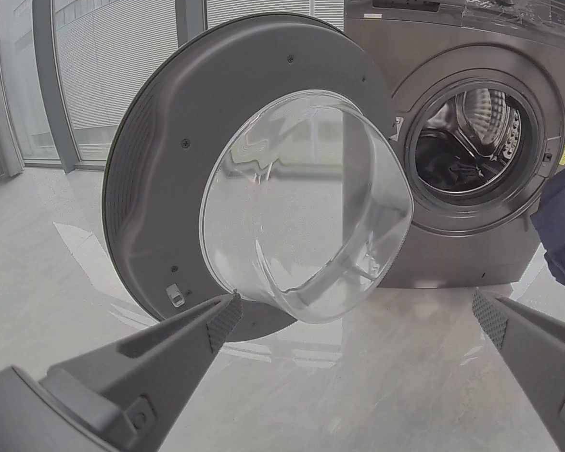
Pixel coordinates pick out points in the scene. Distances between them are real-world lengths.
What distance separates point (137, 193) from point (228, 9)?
4.123ft

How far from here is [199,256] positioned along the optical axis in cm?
26.4

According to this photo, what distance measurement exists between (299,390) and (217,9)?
152.3cm

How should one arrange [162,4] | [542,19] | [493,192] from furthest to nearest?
[162,4] > [493,192] > [542,19]

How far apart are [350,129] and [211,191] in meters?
0.181

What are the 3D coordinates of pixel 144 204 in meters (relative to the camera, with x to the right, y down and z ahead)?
(-0.116, -0.014, 0.206)

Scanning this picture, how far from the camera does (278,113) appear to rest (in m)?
0.235

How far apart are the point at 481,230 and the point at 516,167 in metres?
0.185

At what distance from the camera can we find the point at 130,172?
0.197 meters

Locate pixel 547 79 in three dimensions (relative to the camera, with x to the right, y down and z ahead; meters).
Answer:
(0.506, -0.266, 0.248)

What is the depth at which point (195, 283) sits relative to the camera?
27.5cm

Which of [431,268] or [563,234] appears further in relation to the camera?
[431,268]

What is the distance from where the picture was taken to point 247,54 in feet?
0.618

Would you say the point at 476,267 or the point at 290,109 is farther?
the point at 476,267

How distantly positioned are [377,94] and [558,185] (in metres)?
0.364

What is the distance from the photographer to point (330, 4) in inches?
32.33

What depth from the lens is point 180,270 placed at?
0.842ft

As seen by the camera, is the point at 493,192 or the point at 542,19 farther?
the point at 493,192

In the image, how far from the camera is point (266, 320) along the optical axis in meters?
0.376

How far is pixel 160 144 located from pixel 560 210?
564mm

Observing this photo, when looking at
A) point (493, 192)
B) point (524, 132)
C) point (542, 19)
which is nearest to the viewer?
point (542, 19)

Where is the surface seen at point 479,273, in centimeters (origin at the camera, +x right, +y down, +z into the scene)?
(56.3, 17.2, 59.9)

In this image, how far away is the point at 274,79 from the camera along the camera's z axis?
0.709 ft
